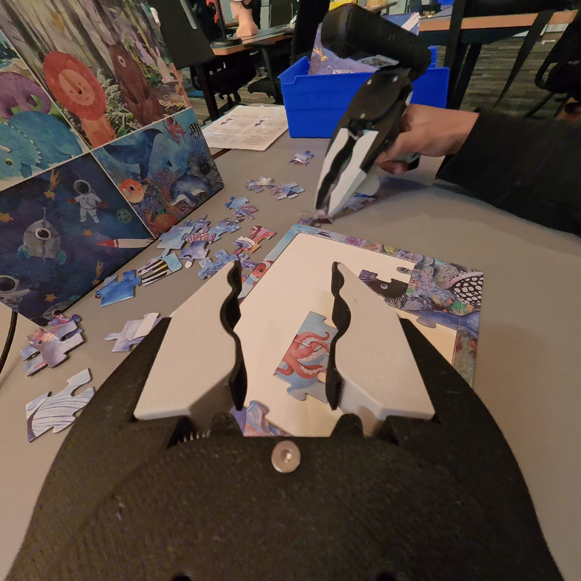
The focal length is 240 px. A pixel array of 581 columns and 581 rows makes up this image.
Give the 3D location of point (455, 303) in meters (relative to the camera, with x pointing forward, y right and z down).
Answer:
(0.225, 0.153, 0.012)

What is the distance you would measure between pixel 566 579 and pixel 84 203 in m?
0.44

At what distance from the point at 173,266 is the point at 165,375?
0.813 feet

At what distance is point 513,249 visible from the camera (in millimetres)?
263

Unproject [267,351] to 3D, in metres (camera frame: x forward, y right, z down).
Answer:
(0.209, -0.020, 0.053)

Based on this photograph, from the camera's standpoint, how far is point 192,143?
343 millimetres

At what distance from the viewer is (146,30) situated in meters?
0.27

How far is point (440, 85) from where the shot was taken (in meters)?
0.39

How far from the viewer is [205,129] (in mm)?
604

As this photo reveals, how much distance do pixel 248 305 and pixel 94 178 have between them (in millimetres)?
213

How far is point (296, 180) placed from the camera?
0.40 m

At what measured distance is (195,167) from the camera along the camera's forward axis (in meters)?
0.35

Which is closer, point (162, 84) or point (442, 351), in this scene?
point (442, 351)

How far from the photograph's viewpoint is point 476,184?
12.14 inches

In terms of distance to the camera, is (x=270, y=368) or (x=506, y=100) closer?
(x=270, y=368)

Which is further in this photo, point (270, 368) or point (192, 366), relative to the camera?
point (270, 368)

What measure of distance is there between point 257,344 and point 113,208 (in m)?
0.23

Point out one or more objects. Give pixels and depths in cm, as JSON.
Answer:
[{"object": "picture box", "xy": [94, 157], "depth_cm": 25.5}, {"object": "paper sheet", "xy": [248, 127], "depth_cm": 58.9}, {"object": "puzzle tray", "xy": [465, 346], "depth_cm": 19.9}, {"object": "blue bin", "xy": [314, 103], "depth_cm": 46.0}]
